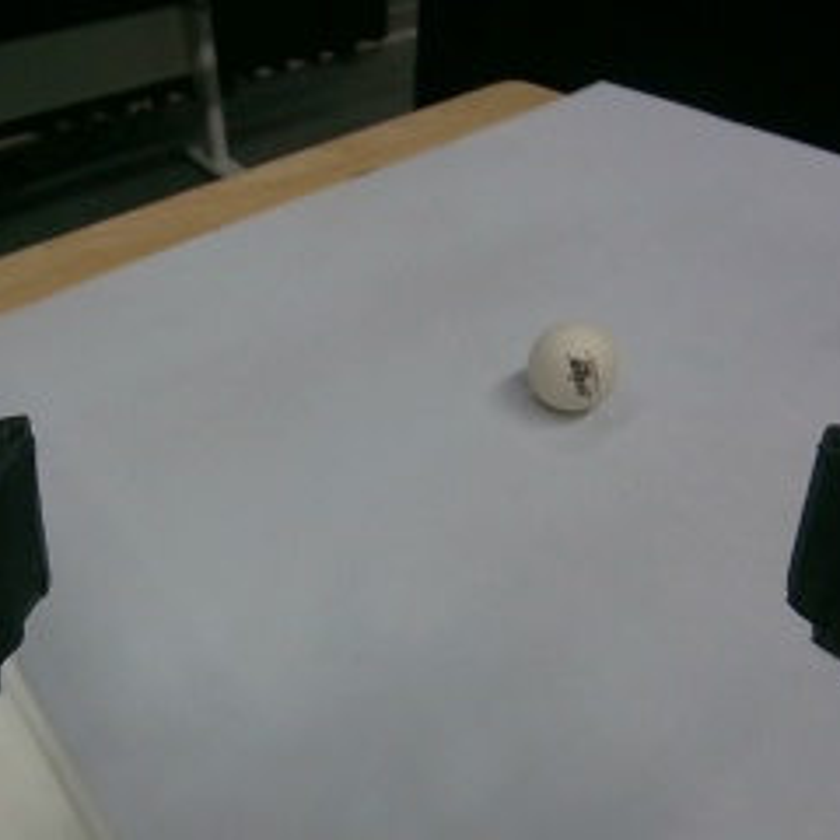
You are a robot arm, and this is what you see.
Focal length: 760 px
Input: Tell me how wide the white ping-pong ball is. Report lengths in cm. No need to be exact. Number only.
Output: 4
Input: Estimate the distance from the camera to the white ping-pong ball. Report lengths in cm. No need to be exact. Number only.
Output: 33
